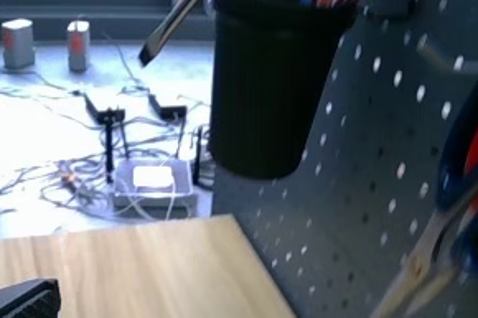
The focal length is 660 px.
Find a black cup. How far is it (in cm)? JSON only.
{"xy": [276, 42], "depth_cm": 32.5}
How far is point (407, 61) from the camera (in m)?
0.348
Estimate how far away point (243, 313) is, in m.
0.542
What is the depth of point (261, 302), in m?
0.556
